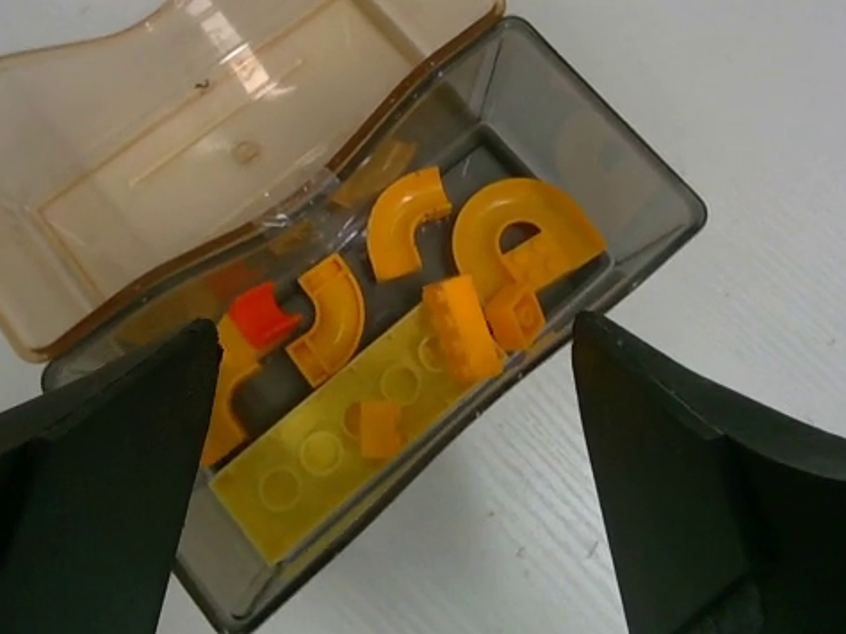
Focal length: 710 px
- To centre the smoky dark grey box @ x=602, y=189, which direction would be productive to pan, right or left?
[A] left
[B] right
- [B] right
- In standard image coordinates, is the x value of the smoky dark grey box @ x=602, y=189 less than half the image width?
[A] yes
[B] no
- [B] no
